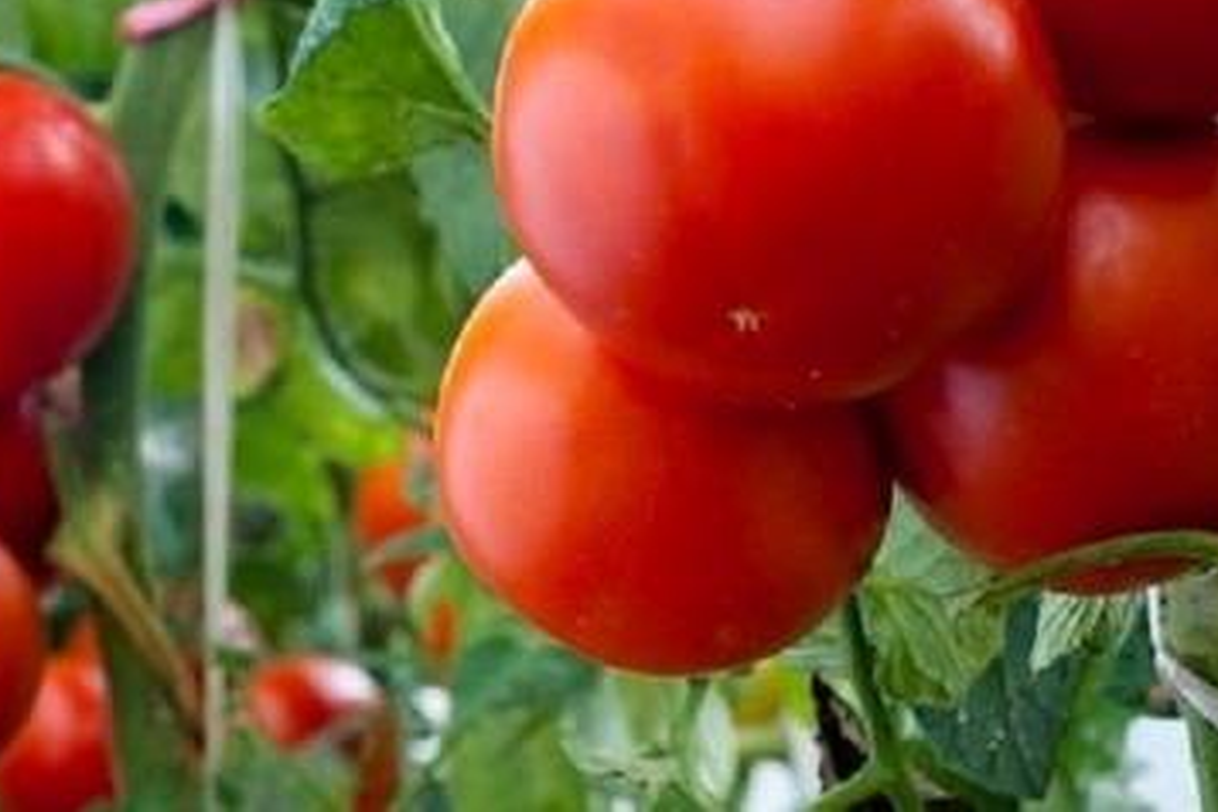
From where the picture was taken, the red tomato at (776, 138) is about 77.5 cm away.
